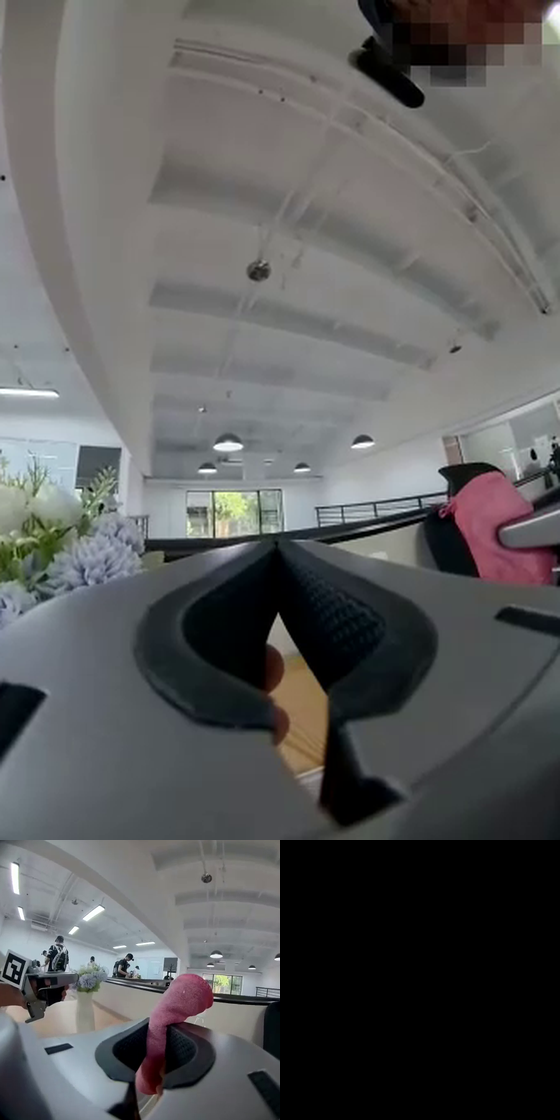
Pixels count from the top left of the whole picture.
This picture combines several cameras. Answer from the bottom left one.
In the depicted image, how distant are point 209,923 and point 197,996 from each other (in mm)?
4195

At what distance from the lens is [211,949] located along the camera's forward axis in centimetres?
400.0

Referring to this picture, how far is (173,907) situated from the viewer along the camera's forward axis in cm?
224.3

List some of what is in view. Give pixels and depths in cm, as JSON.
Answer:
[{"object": "pink cloth", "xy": [173, 1003], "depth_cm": 8.6}]

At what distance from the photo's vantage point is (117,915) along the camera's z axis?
3.240 meters

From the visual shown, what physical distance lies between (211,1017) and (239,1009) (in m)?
0.137

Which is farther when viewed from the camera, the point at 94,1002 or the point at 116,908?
the point at 116,908

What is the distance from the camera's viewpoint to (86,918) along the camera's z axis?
2603 mm

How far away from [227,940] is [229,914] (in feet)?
5.637

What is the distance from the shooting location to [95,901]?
2.450 meters

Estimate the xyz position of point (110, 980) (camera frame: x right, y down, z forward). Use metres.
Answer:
(-0.261, 0.009, 0.817)

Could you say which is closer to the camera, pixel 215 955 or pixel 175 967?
pixel 215 955

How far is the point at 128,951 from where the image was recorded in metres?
6.210

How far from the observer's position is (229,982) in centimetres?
386.2

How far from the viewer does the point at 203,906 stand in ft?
6.428

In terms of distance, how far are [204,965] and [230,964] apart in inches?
63.78

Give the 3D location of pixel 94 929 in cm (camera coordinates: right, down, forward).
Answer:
(-254.4, -261.1, 442.9)

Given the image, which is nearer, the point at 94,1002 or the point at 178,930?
the point at 94,1002
